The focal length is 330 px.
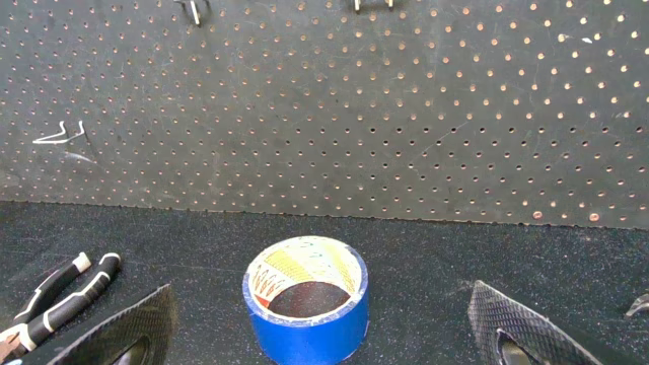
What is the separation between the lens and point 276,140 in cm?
35.7

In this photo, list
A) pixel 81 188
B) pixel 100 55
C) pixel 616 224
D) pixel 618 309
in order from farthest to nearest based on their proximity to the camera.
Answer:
1. pixel 81 188
2. pixel 100 55
3. pixel 616 224
4. pixel 618 309

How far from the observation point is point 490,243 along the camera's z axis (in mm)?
326

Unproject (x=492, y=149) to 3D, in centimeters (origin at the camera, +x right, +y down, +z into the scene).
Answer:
(16.3, -3.5, 31.7)

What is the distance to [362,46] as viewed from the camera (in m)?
0.300

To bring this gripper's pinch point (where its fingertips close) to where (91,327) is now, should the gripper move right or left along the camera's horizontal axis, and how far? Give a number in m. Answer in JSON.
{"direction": "left", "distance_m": 0.050}

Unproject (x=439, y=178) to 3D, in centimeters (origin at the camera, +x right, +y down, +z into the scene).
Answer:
(12.0, -0.7, 34.1)

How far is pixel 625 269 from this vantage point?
28.6 centimetres

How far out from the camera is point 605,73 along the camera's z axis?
27.3cm

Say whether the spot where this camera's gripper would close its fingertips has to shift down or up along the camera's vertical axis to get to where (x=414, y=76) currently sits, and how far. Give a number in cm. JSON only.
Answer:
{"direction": "up", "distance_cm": 13.0}

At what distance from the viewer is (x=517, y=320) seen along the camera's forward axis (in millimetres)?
76

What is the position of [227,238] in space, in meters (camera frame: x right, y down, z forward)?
(-0.105, 0.059, 0.367)

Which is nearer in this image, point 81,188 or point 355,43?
point 355,43

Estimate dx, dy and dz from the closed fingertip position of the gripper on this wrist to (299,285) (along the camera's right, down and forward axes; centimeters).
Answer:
(-2.1, 5.9, 20.0)

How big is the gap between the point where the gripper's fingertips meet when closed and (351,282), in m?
0.170

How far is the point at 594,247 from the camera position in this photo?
30.9 cm

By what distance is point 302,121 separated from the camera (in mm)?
342

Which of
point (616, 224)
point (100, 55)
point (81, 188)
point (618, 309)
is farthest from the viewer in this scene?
point (81, 188)

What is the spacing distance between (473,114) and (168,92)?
1.024 feet

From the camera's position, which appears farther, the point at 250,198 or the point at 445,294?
the point at 250,198

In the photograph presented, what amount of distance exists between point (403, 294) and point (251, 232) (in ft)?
0.582

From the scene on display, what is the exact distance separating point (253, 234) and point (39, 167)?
319 mm

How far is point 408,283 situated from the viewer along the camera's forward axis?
293 mm

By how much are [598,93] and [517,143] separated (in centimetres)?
7.1

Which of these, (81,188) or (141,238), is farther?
(81,188)

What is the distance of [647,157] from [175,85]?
0.457m
